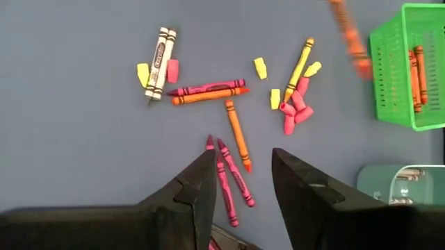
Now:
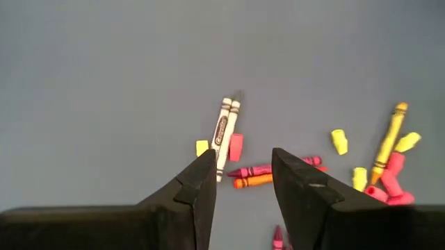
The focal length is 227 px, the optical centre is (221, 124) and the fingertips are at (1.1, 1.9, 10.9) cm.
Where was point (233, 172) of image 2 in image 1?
[171, 91]
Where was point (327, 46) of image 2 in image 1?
out of view
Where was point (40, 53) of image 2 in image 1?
out of view
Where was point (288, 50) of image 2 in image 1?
out of view
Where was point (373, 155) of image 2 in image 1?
[287, 80]
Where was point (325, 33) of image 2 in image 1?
out of view
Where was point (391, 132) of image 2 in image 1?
[301, 61]
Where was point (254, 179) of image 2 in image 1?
[189, 97]
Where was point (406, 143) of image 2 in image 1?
[311, 70]
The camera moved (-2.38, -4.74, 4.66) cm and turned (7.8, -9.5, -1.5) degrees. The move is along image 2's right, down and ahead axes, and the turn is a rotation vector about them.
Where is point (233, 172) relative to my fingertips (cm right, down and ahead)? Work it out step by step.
Match in image 1: (171, 91)
Lens distortion: small
Corrected for the turn = (171, 91) rotated by (-7.8, 9.5, 1.5) degrees = (210, 122)
Shift in y = 122 - 172 = -50 px
Pixels from centre = 122 - 124 = -2 px
Depth = (focal length · move down - pixels from centre · move ahead) / shift = (227 · (-4.74) - (-2) · 4.66) / (-50) = (-1075.98 - (-9.32)) / (-50) = -1066.66 / (-50) = 21.3 cm
Right of the camera = (x - centre x) · depth / focal length = (233 - 221) · 21.3 / 227 = 1.1 cm
Down from the camera = (y - centre y) · depth / focal length = (172 - 124) · 21.3 / 227 = 4.5 cm
From the fingertips = (right, down, depth) - fingertips = (1.1, 4.5, 21.3) - (1.1, 1.9, 10.9) = (0.0, 2.6, 10.4) cm
Would the fingertips close on that exact spot? no
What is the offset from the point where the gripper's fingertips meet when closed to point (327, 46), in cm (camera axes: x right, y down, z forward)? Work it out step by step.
Match in image 1: out of view, so can't triangulate
Estimated depth ≈ 24.3 cm
Right of the camera ≈ 11.4 cm
Down from the camera ≈ -8.5 cm
From the fingertips = (right, down, depth) - fingertips = (11.4, -8.5, 24.3) - (1.1, 1.9, 10.9) = (10.3, -10.4, 13.4) cm
Would the fingertips close on that exact spot? no
